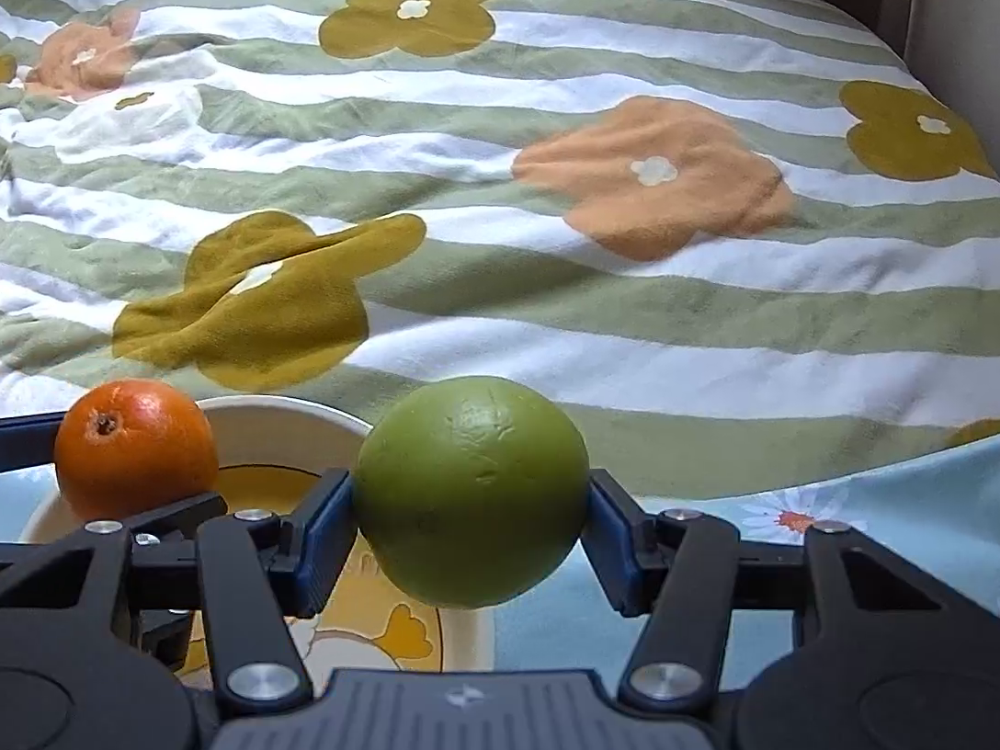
Please tell me the depth of the striped flower quilt at 454,170 as seen from the camera. Report lengths in centimeters.
=> Roughly 70.9 centimetres.
Is the green round fruit at 470,492 small enough across to fit a 3 centimetres opening?
=> nope
How far back from the lens is the green round fruit at 470,492 in centimeters?
=> Estimated at 11.7 centimetres.
